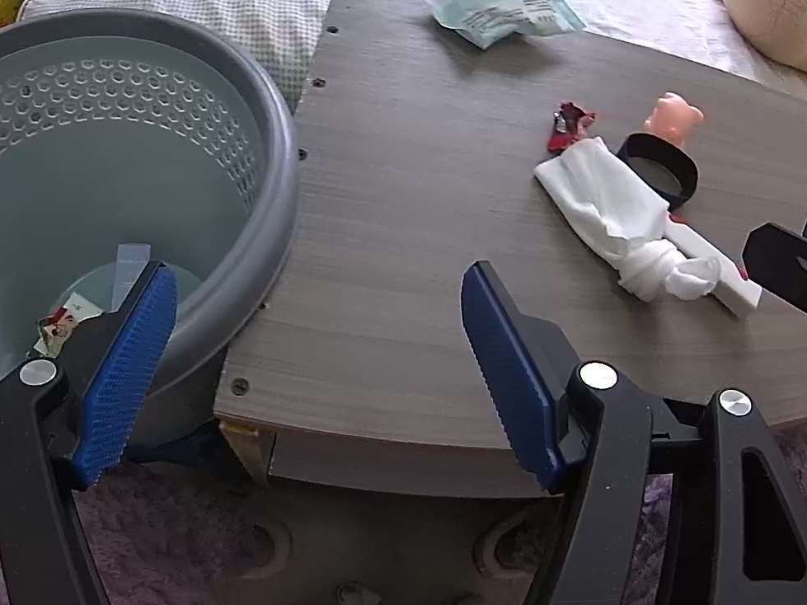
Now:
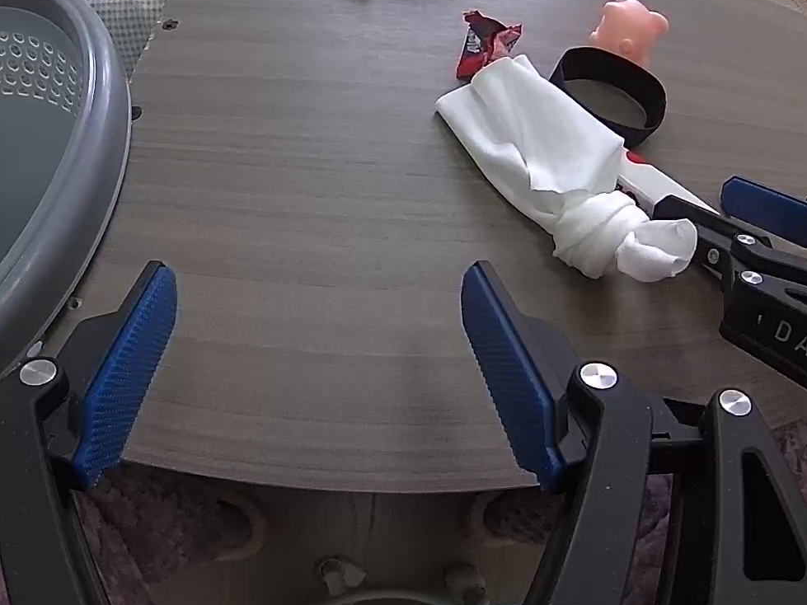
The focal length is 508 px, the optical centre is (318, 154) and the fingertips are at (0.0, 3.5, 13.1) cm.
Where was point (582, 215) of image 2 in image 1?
[640, 255]
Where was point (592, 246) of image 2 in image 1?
[647, 278]
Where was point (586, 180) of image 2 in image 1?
[644, 230]
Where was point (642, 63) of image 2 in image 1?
[682, 146]
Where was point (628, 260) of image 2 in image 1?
[673, 284]
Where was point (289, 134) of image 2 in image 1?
[425, 185]
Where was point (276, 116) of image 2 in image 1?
[413, 170]
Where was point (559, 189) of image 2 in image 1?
[625, 236]
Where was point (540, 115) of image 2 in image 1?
[613, 183]
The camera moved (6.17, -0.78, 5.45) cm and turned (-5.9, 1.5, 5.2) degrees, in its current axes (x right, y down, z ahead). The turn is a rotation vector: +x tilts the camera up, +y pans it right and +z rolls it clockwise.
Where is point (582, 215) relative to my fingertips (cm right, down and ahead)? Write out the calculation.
Match in image 1: (640, 255)
Lens distortion: too large to triangulate
Estimated depth ≈ 15.6 cm
Right of the camera ≈ 9.0 cm
Down from the camera ≈ 2.1 cm
From the fingertips = (right, down, depth) - fingertips = (9.0, 2.1, 15.6) - (0.0, 3.5, 13.1) = (9.0, -1.4, 2.5) cm
Between the fingers? no
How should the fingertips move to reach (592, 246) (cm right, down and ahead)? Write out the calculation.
Match in image 1: (647, 278)
Lens distortion: too large to triangulate
Estimated depth ≈ 15.2 cm
Right of the camera ≈ 9.3 cm
Down from the camera ≈ 3.1 cm
From the fingertips = (right, down, depth) - fingertips = (9.3, 3.1, 15.2) - (0.0, 3.5, 13.1) = (9.3, -0.4, 2.1) cm
Between the fingers? no
